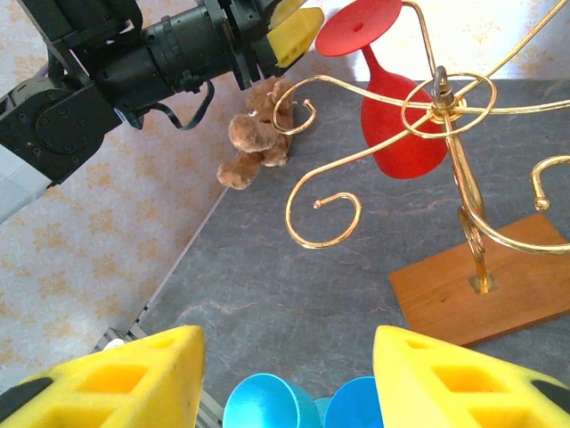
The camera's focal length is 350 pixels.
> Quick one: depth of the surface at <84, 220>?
66.8 centimetres
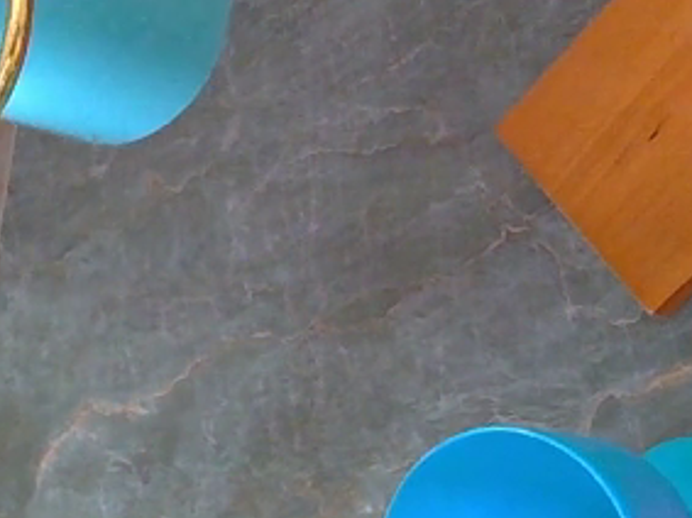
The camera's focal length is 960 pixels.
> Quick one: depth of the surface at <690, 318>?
40.4 centimetres
